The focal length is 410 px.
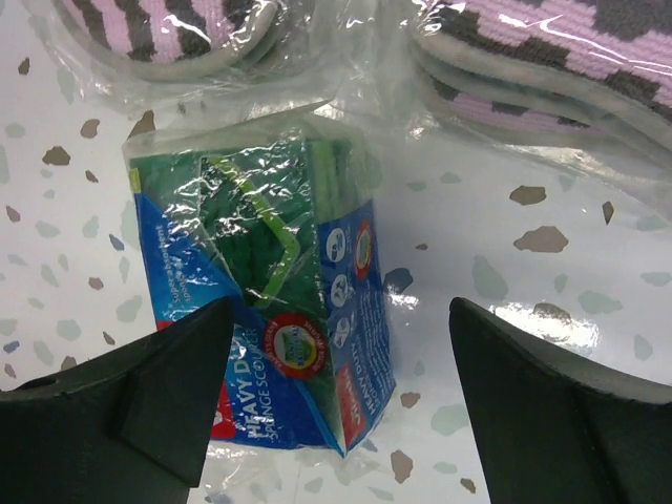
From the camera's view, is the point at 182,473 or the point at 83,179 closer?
the point at 182,473

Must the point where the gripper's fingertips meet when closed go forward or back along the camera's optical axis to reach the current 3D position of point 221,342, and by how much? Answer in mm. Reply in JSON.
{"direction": "back", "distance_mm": 18}

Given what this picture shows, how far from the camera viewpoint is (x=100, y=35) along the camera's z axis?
0.467ft

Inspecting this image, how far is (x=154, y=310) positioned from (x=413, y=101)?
135mm

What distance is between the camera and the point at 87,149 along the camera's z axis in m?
0.219

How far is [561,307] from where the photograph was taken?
181mm

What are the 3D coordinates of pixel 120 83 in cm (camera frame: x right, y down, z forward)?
(-11.2, -8.8, 20.5)

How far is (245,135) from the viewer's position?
0.461ft

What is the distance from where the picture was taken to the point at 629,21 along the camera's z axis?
0.105 m

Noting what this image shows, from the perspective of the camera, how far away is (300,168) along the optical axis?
13.4 centimetres

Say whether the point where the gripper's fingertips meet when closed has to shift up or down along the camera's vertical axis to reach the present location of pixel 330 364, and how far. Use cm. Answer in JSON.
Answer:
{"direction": "down", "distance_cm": 2.0}

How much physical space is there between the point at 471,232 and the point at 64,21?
17.9 cm

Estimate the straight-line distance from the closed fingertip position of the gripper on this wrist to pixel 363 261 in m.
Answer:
0.032

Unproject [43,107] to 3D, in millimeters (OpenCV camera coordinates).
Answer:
(-162, -81, 219)

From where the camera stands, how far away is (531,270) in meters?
0.180

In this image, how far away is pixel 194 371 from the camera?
0.357 feet

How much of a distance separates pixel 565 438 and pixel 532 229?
0.121 meters

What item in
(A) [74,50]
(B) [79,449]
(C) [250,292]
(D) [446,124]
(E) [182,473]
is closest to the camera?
(B) [79,449]

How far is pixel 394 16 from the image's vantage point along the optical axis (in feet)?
0.550

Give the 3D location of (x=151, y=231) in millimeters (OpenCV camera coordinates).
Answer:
(-70, -10, 150)

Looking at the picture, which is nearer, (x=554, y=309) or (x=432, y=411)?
(x=554, y=309)

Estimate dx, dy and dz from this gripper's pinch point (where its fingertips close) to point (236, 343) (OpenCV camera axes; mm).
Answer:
(-38, 14, 3)

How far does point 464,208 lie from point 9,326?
0.293 m

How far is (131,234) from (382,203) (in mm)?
140

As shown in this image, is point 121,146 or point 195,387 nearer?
point 195,387

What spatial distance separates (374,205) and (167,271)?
0.303 feet

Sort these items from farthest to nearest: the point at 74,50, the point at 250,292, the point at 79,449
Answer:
the point at 74,50, the point at 250,292, the point at 79,449
